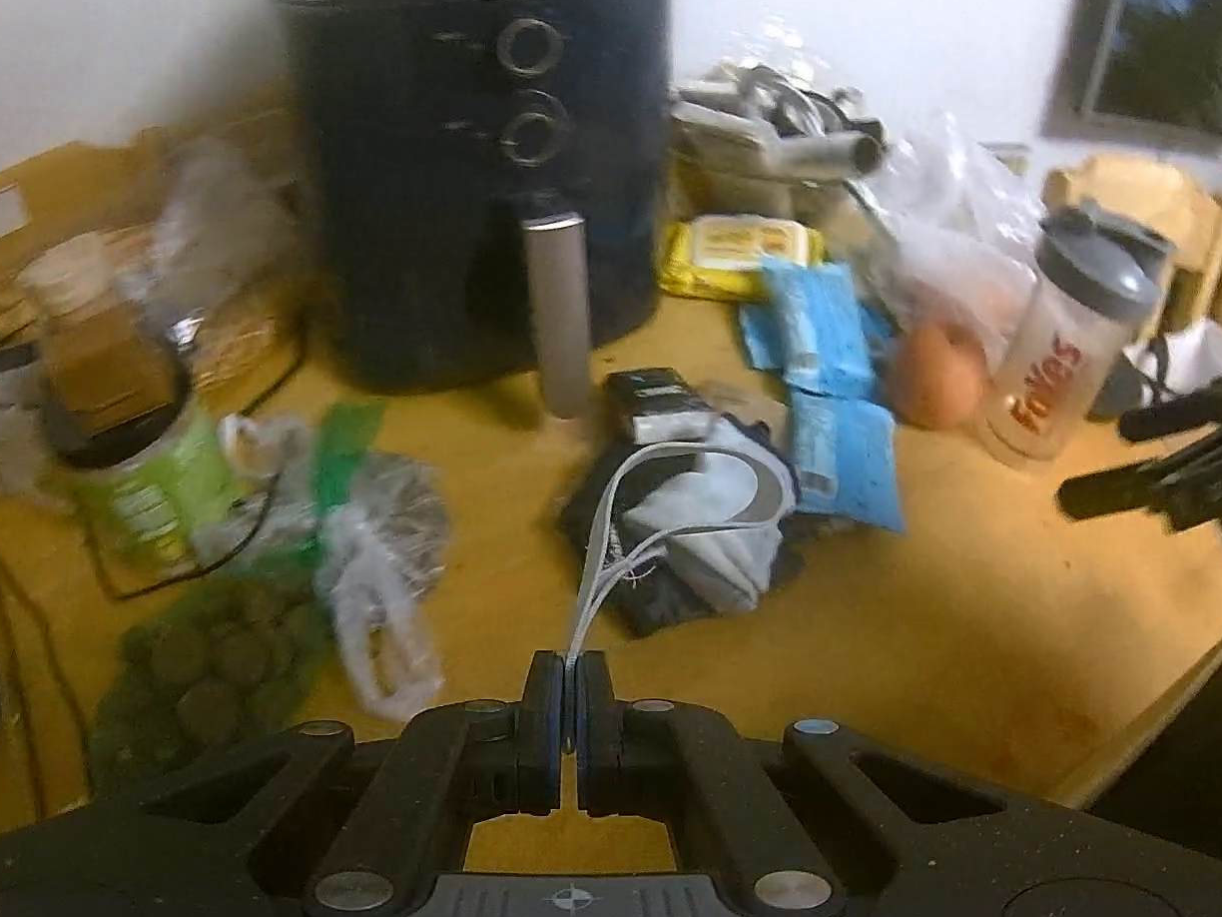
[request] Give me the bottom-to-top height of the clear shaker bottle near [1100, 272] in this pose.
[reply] 18.4 cm
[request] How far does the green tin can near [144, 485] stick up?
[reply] 10.7 cm
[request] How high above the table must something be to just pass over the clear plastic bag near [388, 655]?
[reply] 3.0 cm
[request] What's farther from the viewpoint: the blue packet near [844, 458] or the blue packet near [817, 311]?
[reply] the blue packet near [817, 311]
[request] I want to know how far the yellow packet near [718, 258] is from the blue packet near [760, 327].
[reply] 7.2 cm
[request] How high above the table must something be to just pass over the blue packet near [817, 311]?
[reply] 4.5 cm
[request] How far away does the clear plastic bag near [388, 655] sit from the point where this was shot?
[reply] 35.6 cm
